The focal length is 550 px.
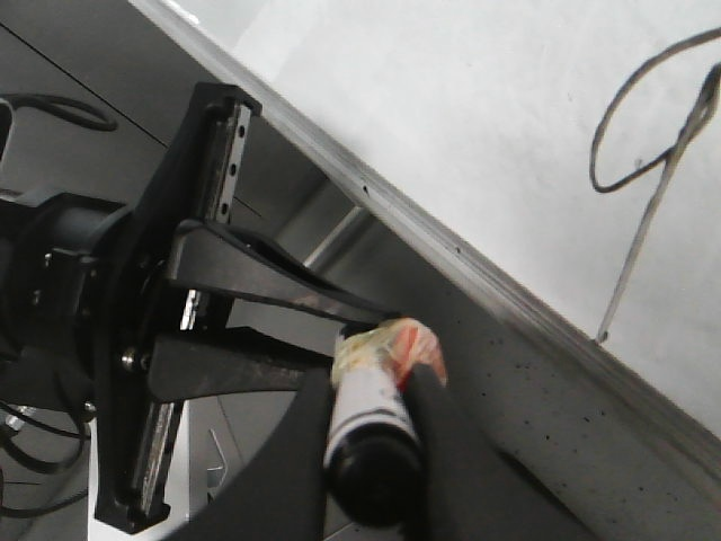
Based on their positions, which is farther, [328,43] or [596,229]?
[328,43]

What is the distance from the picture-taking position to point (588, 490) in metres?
0.864

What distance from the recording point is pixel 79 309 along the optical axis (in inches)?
6.84

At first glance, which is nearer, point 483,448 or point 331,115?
point 483,448

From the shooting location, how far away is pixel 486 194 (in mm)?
213

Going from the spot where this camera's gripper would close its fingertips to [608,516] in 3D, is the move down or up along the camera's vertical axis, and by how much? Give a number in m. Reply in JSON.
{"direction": "down", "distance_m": 0.355}

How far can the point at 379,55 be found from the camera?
0.236 metres

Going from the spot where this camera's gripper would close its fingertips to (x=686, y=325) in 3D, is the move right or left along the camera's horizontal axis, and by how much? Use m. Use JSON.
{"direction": "right", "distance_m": 0.096}

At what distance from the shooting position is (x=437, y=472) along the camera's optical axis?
0.241ft

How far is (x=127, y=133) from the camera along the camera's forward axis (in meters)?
1.067

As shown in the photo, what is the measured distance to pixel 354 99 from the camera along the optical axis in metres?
0.260

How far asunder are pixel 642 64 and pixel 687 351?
0.086 m

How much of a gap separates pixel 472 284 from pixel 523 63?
0.088 meters

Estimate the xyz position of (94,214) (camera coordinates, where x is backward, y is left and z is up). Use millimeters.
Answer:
(-196, 96, 16)

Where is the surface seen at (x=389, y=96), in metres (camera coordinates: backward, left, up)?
(-0.239, -0.011, 0.070)

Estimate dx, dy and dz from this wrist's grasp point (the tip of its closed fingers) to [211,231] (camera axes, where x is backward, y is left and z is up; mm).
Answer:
(-59, 50, 40)

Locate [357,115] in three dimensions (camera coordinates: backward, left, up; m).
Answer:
(-0.262, 0.003, 0.068)

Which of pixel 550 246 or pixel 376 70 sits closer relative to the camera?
pixel 550 246

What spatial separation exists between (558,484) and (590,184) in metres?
0.848

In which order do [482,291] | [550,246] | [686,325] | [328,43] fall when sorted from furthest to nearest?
[328,43], [482,291], [550,246], [686,325]

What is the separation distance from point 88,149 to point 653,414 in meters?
1.090

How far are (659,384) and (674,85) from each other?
9.4 centimetres

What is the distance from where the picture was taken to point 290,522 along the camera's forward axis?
0.063 metres

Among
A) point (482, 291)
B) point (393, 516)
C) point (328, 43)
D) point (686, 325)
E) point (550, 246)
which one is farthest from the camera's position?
point (328, 43)

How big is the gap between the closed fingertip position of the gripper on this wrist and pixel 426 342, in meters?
0.023

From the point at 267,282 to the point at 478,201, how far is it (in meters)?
0.092

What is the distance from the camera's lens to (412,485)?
7.1 cm
